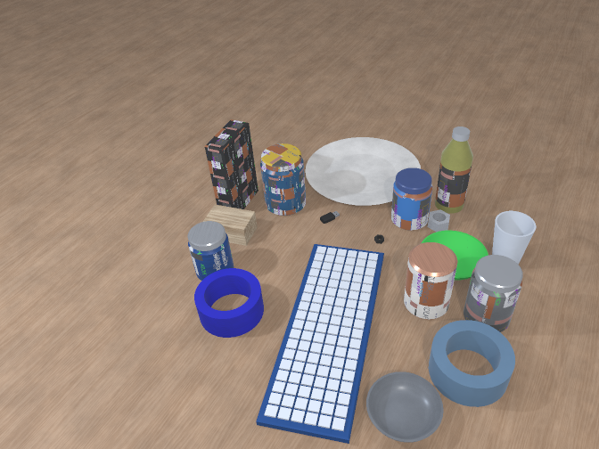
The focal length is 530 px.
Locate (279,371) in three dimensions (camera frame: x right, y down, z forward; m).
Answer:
(-0.029, 0.216, 0.788)

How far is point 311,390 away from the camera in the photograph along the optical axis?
764 mm

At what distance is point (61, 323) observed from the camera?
0.90 meters

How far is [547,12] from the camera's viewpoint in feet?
5.84

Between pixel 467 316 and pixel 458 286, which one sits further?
pixel 458 286

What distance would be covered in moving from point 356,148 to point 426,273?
0.50 m

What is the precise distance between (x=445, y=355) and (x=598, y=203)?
1.757 ft

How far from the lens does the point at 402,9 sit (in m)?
1.86

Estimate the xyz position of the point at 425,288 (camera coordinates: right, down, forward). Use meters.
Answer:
(0.193, 0.097, 0.810)

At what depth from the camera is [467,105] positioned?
53.34 inches

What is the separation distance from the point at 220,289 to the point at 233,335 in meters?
0.09

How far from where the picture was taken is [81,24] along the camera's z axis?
6.281 feet

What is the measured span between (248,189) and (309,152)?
0.21 metres

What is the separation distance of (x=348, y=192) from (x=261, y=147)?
10.79 inches

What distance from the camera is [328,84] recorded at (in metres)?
1.48

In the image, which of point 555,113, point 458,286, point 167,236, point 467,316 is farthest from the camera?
point 555,113

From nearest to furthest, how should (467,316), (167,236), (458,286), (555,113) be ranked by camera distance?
1. (467,316)
2. (458,286)
3. (167,236)
4. (555,113)

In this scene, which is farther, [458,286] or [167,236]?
[167,236]

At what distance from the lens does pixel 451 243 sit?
0.97m

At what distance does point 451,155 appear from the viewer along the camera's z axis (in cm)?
97.3

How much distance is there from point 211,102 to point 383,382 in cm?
94.8

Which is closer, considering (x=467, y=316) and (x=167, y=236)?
(x=467, y=316)

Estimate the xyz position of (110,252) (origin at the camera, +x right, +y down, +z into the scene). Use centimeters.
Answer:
(-35.8, 5.3, 102.5)
